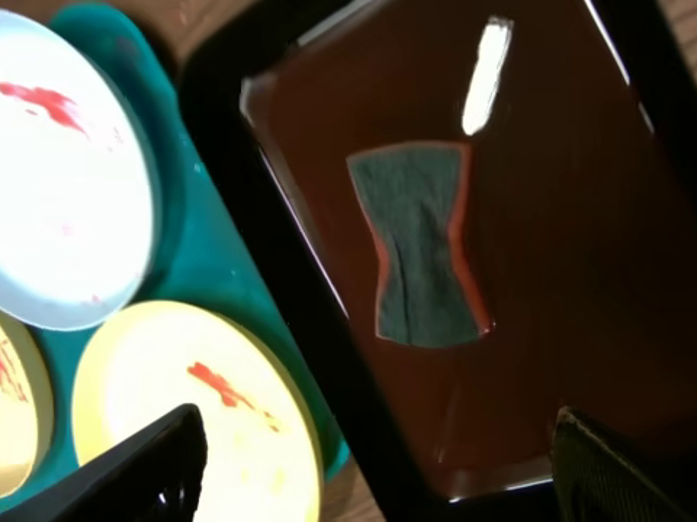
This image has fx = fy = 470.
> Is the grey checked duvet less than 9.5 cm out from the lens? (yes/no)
No grey checked duvet in this image.
> How far into the scene is the sponge, counting from the camera?
20.6 cm.
> How far from the camera would you say the surface at (555, 237) is?
20.7 cm.
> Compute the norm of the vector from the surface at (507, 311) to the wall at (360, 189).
Not in this picture.
> Where in the image can you see a dark tray?
(613, 218)
